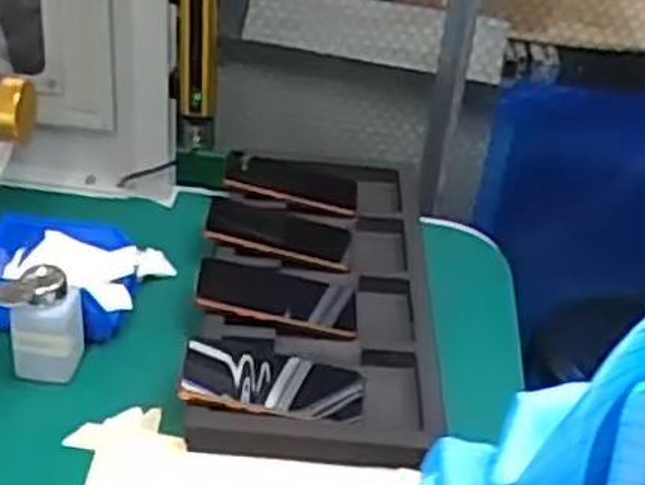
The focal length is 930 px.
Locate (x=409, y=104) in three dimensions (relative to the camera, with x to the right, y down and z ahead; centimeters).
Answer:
(11.7, -18.8, 127.1)

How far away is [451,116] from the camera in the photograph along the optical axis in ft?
4.077

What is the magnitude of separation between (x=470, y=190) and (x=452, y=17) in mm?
250

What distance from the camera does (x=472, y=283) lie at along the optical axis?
102.8 cm

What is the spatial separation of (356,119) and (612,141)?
1.373 feet

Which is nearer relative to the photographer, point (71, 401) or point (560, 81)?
point (71, 401)

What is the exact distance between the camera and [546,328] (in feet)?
4.989

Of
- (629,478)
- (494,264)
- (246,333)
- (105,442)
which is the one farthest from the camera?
(494,264)

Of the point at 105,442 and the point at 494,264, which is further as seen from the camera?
the point at 494,264

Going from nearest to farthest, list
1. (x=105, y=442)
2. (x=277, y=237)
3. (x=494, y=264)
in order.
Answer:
(x=105, y=442) < (x=277, y=237) < (x=494, y=264)

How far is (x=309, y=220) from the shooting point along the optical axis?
0.998m

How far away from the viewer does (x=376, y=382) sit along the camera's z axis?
0.828 metres

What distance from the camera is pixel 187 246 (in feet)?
3.073

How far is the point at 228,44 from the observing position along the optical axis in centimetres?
126.8

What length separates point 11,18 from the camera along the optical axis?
1353 mm

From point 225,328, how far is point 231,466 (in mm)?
132

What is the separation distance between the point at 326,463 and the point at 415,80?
0.657 meters

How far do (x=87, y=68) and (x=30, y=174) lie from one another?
0.169 m

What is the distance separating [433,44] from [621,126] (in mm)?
372

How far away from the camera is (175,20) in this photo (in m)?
0.977

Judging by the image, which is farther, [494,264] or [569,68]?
[569,68]

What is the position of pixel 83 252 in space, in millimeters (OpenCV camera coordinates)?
(-230, 9, 886)

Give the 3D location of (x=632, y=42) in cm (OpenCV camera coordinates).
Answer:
(41.4, -26.8, 126.6)
